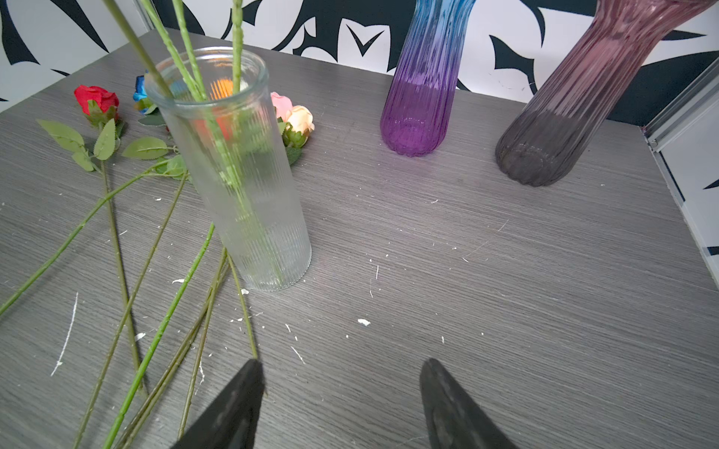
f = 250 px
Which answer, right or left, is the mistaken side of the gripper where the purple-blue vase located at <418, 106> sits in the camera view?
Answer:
left
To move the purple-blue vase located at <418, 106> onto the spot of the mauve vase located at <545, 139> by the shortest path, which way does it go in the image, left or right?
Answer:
right
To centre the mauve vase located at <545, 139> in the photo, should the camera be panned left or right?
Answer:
right
